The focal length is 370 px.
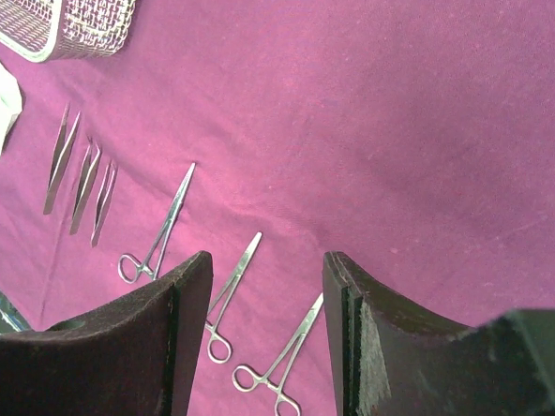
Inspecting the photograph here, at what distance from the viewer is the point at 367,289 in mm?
98

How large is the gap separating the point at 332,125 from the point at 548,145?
12.1 cm

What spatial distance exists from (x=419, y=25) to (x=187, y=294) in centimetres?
19.3

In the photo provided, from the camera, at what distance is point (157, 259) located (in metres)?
0.34

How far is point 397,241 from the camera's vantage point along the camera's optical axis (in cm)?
23.8

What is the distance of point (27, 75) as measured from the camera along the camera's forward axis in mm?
367

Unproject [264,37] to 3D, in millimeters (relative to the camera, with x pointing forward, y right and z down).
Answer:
(250, -8, -114)

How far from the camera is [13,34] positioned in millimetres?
288

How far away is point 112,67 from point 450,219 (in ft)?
0.96

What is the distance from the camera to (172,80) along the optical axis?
0.29m

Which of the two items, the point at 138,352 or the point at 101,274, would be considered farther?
the point at 101,274

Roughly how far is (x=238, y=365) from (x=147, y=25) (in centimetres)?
29.3

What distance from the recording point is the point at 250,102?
265mm

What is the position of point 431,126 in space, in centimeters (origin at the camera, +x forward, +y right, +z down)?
(21.4, 9.0, -4.7)

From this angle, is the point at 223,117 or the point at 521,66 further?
the point at 223,117

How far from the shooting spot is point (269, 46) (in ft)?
0.82

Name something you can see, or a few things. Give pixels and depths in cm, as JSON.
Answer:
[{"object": "forceps", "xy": [228, 292], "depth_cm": 31.3}]

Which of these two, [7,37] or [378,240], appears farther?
[7,37]
